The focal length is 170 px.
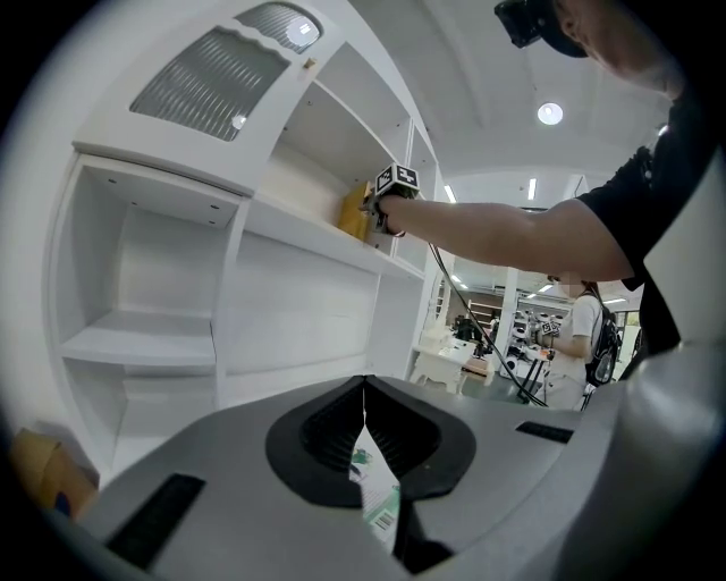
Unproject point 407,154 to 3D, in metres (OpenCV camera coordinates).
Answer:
(0.170, -0.507, 0.523)

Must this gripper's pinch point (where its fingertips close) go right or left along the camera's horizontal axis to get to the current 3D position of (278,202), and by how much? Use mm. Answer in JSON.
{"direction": "left", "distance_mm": 146}

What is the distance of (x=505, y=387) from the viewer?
8.035 ft

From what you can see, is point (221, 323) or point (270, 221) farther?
point (270, 221)

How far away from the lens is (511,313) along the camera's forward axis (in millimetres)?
3028

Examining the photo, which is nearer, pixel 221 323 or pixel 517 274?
pixel 221 323

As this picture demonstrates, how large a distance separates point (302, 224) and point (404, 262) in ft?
1.27

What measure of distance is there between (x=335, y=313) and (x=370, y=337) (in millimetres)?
284

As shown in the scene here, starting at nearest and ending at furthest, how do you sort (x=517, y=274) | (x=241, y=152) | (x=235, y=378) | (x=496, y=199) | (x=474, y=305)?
(x=241, y=152) < (x=235, y=378) < (x=517, y=274) < (x=496, y=199) < (x=474, y=305)

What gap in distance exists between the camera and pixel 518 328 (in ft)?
9.47

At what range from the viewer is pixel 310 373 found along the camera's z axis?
0.63m

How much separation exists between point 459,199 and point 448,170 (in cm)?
88.6

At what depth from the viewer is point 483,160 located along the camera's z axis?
3.19m

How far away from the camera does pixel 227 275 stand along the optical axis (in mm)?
215

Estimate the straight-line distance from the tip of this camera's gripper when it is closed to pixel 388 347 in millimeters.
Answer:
758

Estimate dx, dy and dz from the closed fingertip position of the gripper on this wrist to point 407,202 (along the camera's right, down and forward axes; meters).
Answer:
(0.088, -0.241, 0.218)

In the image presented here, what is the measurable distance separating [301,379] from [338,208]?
2.252 ft

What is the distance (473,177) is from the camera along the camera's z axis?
12.062ft

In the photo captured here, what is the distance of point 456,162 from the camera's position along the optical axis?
355.9 centimetres

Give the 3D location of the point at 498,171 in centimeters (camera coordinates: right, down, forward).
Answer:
(356.0, -313.1, 320.8)

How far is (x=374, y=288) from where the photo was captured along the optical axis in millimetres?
893

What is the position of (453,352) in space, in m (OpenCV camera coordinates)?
(0.852, 0.563, 1.440)

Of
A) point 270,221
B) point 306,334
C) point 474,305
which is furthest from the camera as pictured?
point 474,305

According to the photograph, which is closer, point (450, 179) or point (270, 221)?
point (270, 221)

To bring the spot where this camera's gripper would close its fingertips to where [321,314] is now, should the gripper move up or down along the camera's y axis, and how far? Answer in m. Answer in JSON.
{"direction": "down", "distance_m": 0.037}

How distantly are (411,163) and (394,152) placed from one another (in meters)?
0.32

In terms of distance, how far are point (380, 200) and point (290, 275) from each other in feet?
1.19
